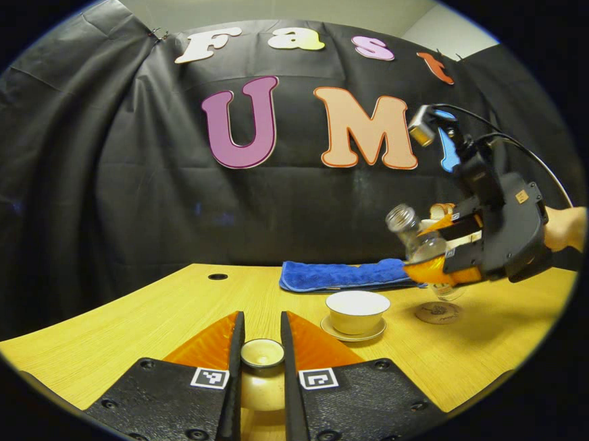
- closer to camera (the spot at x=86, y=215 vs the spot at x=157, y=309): The spot at x=157, y=309
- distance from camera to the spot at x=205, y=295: 399 mm
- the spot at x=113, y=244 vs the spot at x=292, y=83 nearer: The spot at x=113, y=244
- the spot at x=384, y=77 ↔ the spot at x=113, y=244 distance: 1134 mm
